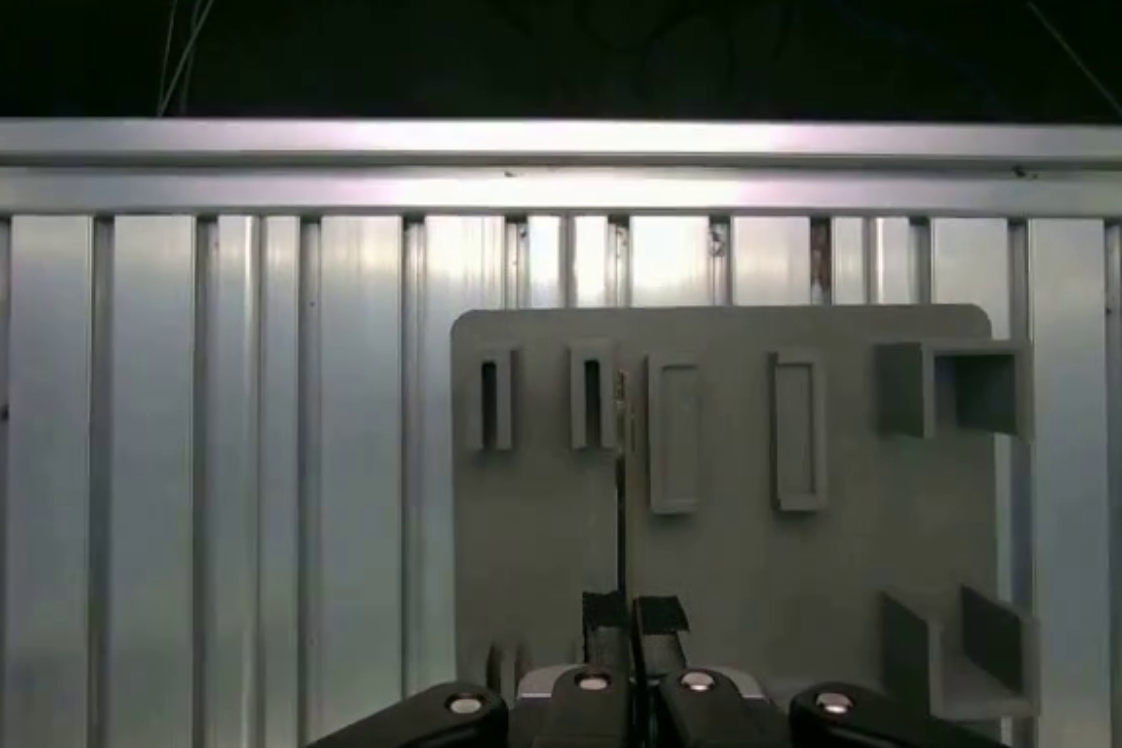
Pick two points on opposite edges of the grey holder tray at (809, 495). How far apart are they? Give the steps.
Actual size ≈ 20.5 cm
Edges: (455, 516), (993, 511)
Size in the image = sqrt((993 - 455)^2 + (516 - 511)^2) = 538 px
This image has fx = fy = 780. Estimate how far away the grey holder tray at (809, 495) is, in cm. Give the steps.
Depth = focal length * actual size / size in the image = 780 * 20.5 / 538 = 29.7 cm
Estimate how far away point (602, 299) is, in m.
0.299
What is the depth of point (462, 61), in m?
1.124
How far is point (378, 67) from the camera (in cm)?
112.1
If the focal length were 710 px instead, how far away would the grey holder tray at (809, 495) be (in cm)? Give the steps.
Depth = focal length * actual size / size in the image = 710 * 20.5 / 538 = 27.1 cm
